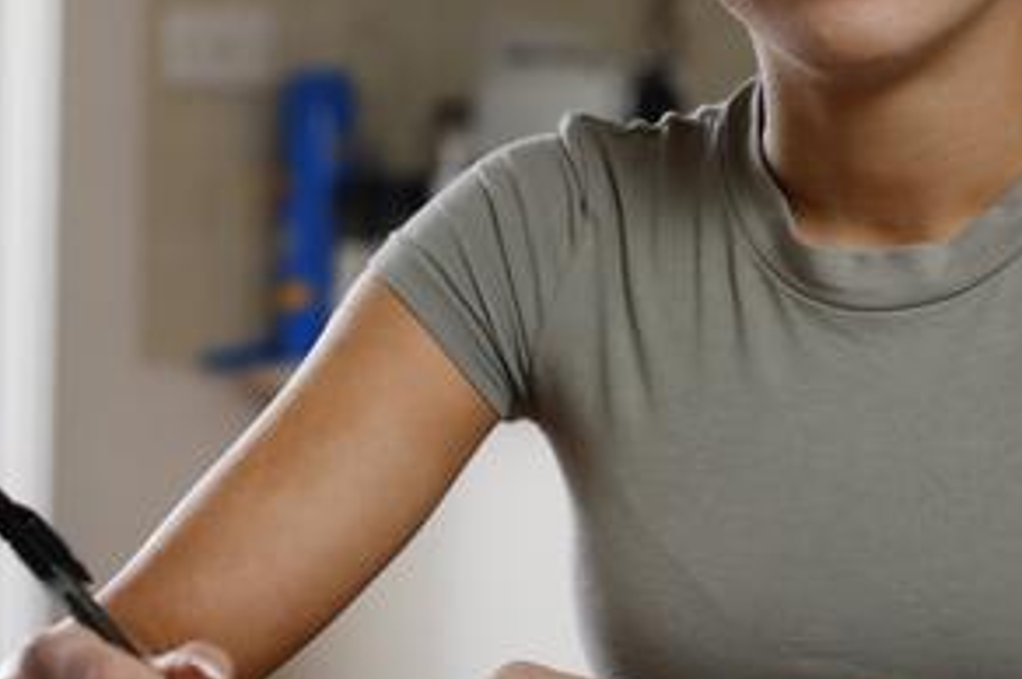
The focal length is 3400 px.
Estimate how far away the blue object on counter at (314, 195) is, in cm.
412.1
